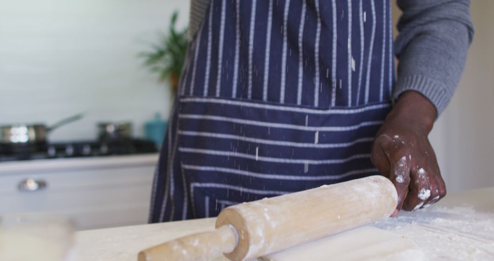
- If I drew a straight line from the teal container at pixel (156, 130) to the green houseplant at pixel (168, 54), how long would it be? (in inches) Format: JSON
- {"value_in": 11.5}
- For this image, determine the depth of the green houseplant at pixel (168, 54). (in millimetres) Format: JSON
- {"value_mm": 2635}
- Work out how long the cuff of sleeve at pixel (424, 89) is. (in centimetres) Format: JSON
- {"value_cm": 11.4}
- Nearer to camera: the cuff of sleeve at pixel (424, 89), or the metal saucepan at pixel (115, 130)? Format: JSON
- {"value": "cuff of sleeve"}
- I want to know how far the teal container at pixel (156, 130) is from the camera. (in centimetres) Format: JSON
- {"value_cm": 261.2}
